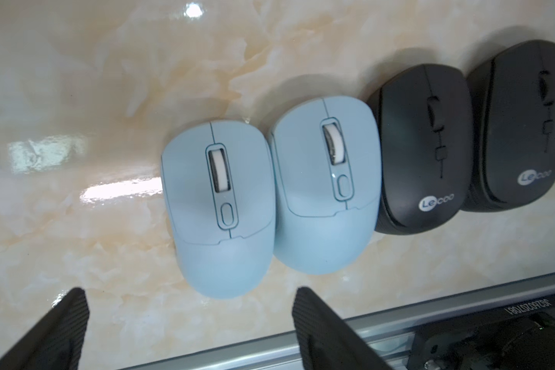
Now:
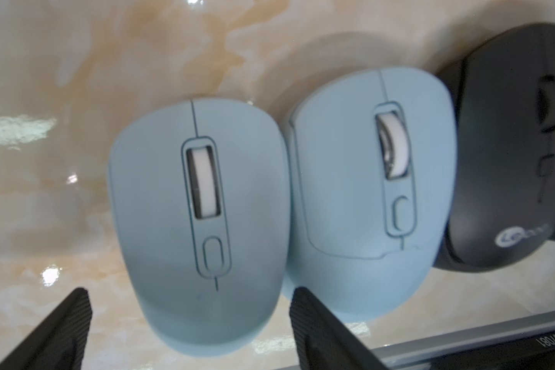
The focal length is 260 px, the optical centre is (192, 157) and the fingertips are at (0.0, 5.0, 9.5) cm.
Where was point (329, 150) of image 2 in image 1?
[295, 149]
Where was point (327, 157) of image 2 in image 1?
[295, 153]
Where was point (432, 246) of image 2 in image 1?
[370, 209]
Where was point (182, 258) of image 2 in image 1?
[208, 216]
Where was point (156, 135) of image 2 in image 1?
[190, 144]
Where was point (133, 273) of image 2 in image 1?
[177, 230]
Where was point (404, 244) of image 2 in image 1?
[348, 206]
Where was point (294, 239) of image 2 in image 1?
[279, 209]
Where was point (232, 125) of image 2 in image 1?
[236, 136]
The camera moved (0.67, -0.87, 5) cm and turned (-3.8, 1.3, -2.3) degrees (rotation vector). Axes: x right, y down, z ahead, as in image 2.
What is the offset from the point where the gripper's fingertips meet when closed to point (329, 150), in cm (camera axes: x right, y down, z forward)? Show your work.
Match in image 1: (295, 149)
Lens distortion: small
Without the rotation = (295, 149) rotated by (3.8, -1.3, 2.3) degrees = (289, 136)
Shift in x = 289 - 329 = -40 px
Pixels from centre = 289 - 192 = 97 px
Depth = (focal length × move right - pixels from centre × move ahead) / shift = (260 × 0.67 - 97 × 5) / (-40) = (174.2 - 485) / (-40) = -310.8 / (-40) = 7.8 cm
Right of the camera = (x - centre x) × depth / focal length = (329 - 192) × 7.8 / 260 = 4.1 cm
Down from the camera = (y - centre y) × depth / focal length = (150 - 157) × 7.8 / 260 = -0.2 cm
From the fingertips = (right, down, depth) - fingertips = (4.1, -0.2, 7.8) - (0.0, 5.0, 9.5) = (4.1, -5.2, -1.7) cm
If I closed now, would that point be between the fingertips? no
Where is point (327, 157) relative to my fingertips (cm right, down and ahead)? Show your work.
Match in image 1: (295, 153)
Lens distortion: small
Without the rotation = (295, 153) rotated by (3.8, -1.3, 2.3) degrees = (289, 140)
Shift in x = 289 - 327 = -38 px
Pixels from centre = 289 - 192 = 97 px
Depth = (focal length × move right - pixels from centre × move ahead) / shift = (260 × 0.67 - 97 × 5) / (-38) = (174.2 - 485) / (-38) = -310.8 / (-38) = 8.2 cm
Right of the camera = (x - centre x) × depth / focal length = (327 - 192) × 8.2 / 260 = 4.3 cm
Down from the camera = (y - centre y) × depth / focal length = (157 - 157) × 8.2 / 260 = 0.0 cm
From the fingertips = (right, down, depth) - fingertips = (4.3, 0.0, 8.2) - (0.0, 5.0, 9.5) = (4.3, -5.0, -1.3) cm
If I closed now, would that point be between the fingertips? no
